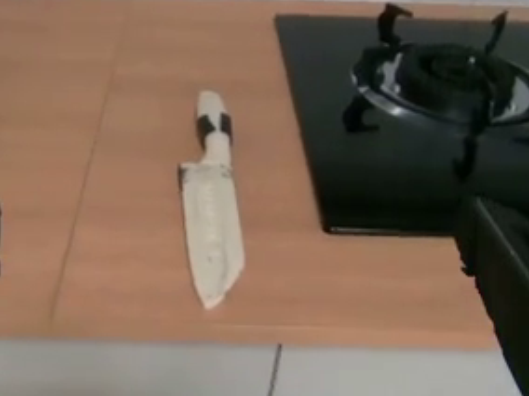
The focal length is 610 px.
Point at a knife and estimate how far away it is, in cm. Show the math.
Position in the image: (213, 229)
Edge pixels: (181, 203), (235, 197)
Size in pixels = sqrt((235 - 181)**2 + (203 - 197)**2) = 54 px
Actual size ~ 4.4 cm
Depth = focal length * actual size / size in pixels = 610 * 4.4 / 54 = 49.7 cm
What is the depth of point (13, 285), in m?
0.43
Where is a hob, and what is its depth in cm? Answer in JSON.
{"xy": [488, 118], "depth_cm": 61.4}
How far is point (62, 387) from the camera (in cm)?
47.9
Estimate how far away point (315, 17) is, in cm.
80.9
